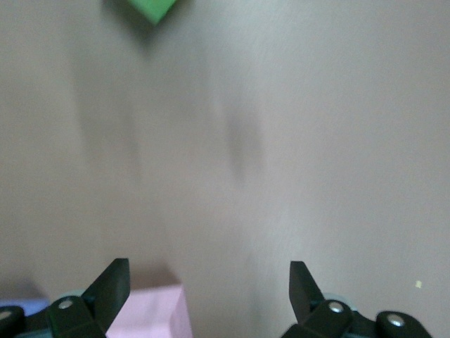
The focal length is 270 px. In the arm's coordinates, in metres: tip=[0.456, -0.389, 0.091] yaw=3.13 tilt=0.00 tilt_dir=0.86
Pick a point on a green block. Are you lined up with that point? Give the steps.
Green block: pixel (153, 15)
Going straight down, the gripper lands at: (216, 227)
Gap right in the image ≈ -0.050 m
Gap up in the image ≈ 0.190 m
Image right, in the arm's axes = (cos(yaw), sin(yaw)) = (cos(3.13), sin(3.13)) = (-1.000, 0.012)
Image up, in the arm's axes = (-sin(yaw), cos(yaw)) = (-0.012, -1.000)
Move = gap right * image right + gap up * image up = -0.050 * (-1.000, 0.012) + 0.190 * (-0.012, -1.000) = (0.048, -0.191) m
Goal = tip + move = (0.456, -0.389) + (0.048, -0.191) = (0.504, -0.580) m
Distance to move = sqrt(0.048^2 + (-0.191)^2) = 0.197 m
Lined up (within 0.02 m)? 0.197 >= 0.02, so no
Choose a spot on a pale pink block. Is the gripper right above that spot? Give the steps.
Pale pink block: pixel (153, 313)
Going straight down, the gripper lands at: (216, 227)
Gap right in the image ≈ -0.054 m
Gap up in the image ≈ -0.063 m
Image right, in the arm's axes = (cos(yaw), sin(yaw)) = (cos(3.13), sin(3.13)) = (-1.000, 0.012)
Image up, in the arm's axes = (-sin(yaw), cos(yaw)) = (-0.012, -1.000)
Move = gap right * image right + gap up * image up = -0.054 * (-1.000, 0.012) + (-0.063) * (-0.012, -1.000) = (0.055, 0.062) m
Goal = tip + move = (0.456, -0.389) + (0.055, 0.062) = (0.511, -0.327) m
Distance to move = sqrt(0.055^2 + 0.062^2) = 0.083 m
Lined up (within 0.02 m)? 0.083 >= 0.02, so no
